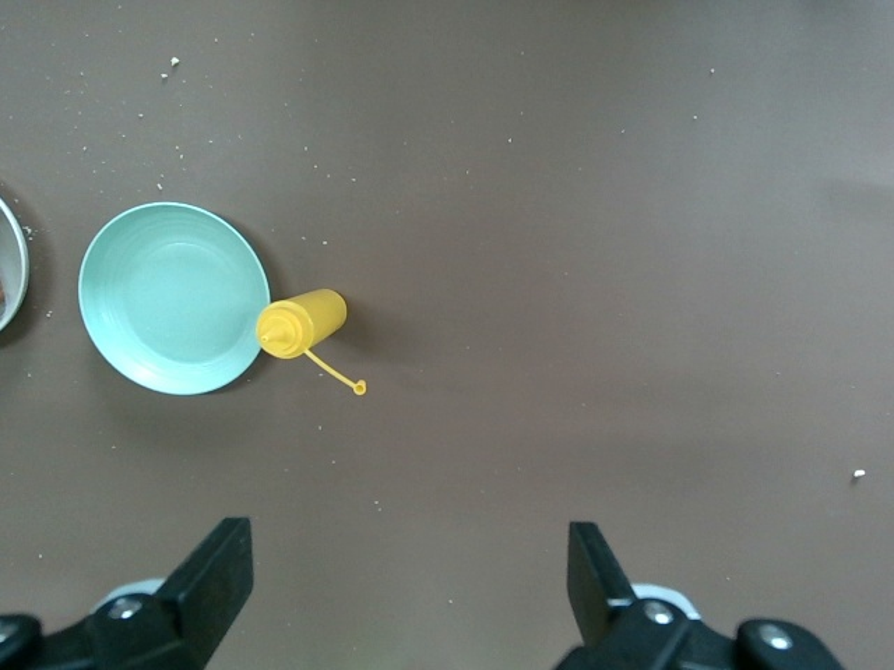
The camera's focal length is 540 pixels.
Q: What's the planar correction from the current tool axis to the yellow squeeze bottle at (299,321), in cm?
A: Left: 10.6 centimeters and up: 4.1 centimeters.
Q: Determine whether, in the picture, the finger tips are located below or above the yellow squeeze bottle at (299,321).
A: Below.
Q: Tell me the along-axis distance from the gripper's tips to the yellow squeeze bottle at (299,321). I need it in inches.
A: 10.7 inches.
